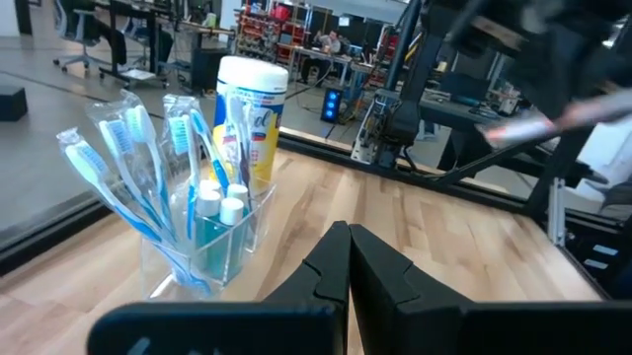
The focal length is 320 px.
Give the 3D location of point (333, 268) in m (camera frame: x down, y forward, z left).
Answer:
(0.020, 0.072, -0.003)

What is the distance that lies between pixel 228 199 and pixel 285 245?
0.128m

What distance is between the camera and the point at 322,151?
773mm

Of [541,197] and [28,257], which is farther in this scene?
[541,197]

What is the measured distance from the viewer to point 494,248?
57.4 cm

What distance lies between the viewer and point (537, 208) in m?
0.732

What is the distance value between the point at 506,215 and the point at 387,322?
77.6 centimetres

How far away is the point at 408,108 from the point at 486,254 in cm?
32.8

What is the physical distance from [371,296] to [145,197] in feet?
0.850

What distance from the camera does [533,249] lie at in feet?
1.985

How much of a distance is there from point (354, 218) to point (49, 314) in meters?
0.410

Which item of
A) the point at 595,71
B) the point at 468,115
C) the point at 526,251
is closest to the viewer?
the point at 595,71

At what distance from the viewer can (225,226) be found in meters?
0.336

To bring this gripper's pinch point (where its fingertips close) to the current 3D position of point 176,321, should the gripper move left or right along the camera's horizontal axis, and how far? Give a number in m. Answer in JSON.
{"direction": "left", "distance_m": 0.026}

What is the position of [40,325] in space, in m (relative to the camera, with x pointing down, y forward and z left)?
(0.126, 0.273, 0.240)

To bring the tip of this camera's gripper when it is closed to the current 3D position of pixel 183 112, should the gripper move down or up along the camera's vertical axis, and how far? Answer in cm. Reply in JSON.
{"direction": "up", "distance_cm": 7.4}

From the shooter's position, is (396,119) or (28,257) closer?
(28,257)

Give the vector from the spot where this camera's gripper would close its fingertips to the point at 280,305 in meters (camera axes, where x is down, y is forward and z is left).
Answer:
(-0.005, -0.074, 0.014)

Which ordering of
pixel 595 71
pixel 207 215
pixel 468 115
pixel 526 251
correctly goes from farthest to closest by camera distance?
1. pixel 468 115
2. pixel 526 251
3. pixel 207 215
4. pixel 595 71

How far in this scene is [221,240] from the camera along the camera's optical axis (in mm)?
323

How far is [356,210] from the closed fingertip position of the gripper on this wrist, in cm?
47.6

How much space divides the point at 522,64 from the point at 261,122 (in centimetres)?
34.1

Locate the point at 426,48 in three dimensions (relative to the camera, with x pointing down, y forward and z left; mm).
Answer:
(-261, 628, -212)

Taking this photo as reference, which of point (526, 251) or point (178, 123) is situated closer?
point (178, 123)

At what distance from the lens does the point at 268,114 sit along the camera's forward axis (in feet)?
1.600

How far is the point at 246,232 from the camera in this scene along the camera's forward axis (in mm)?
364

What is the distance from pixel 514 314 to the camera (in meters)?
0.035
